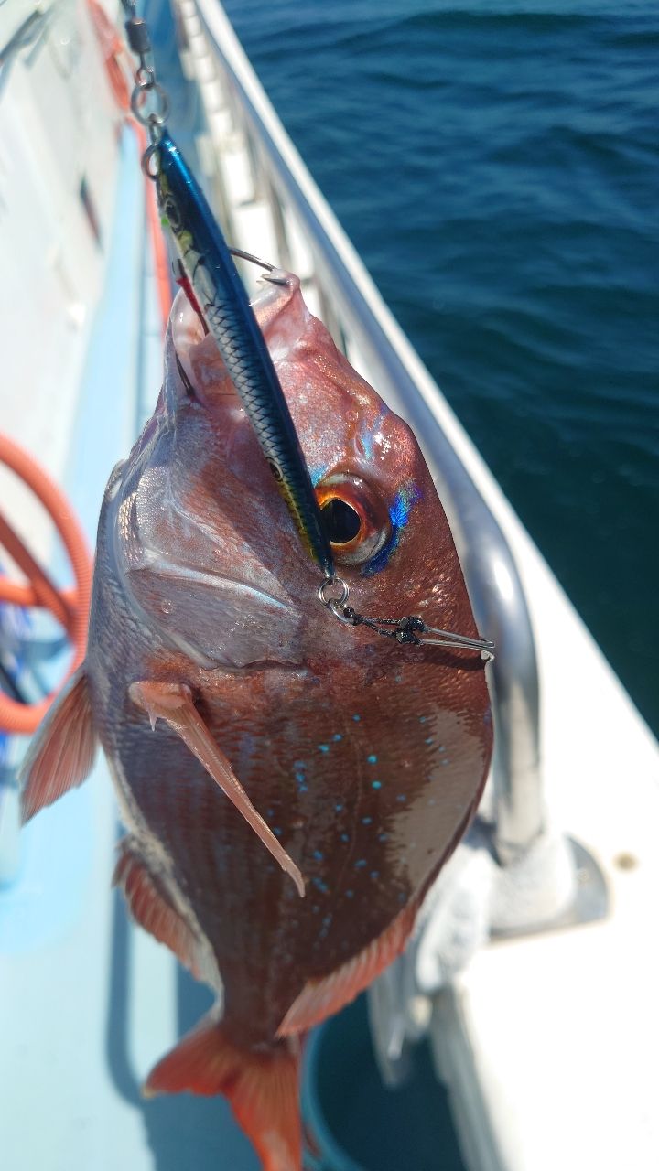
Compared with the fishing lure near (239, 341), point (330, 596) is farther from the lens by 6 cm.
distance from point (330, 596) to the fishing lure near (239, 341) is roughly 8 cm
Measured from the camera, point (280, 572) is 25 cm away.
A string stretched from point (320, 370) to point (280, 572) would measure 5 cm.
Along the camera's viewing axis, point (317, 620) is 26 cm out.
